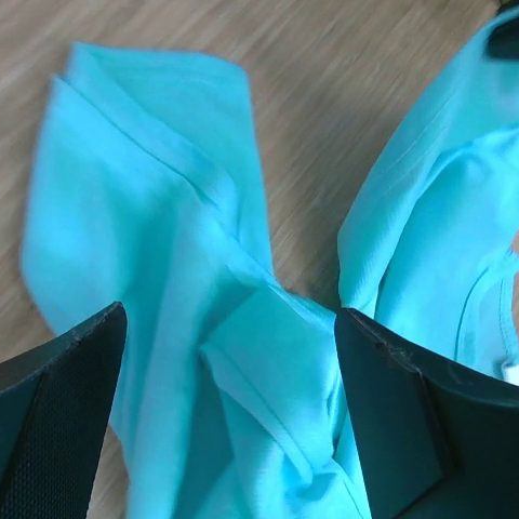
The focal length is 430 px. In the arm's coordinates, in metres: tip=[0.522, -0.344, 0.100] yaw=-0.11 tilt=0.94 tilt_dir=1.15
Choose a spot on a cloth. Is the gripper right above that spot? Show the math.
Cloth: pixel (147, 213)
Going straight down, the gripper lands at: (187, 300)
Offset right in the picture: about -0.017 m
Offset up in the picture: about 0.041 m
Picture right, in the arm's axes = (cos(yaw), sin(yaw)) = (cos(-0.11), sin(-0.11)) = (0.994, -0.110)
Picture up, in the arm's axes = (-sin(yaw), cos(yaw)) = (0.110, 0.994)
Move = offset right * picture right + offset up * picture up = -0.017 * (0.994, -0.110) + 0.041 * (0.110, 0.994) = (-0.012, 0.043) m
Target = tip + move = (0.522, -0.344) + (-0.012, 0.043) = (0.510, -0.301) m
Length of the move = sqrt((-0.012)^2 + 0.043^2) = 0.045 m
Lined up (within 0.02 m)? 0.045 >= 0.02, so no
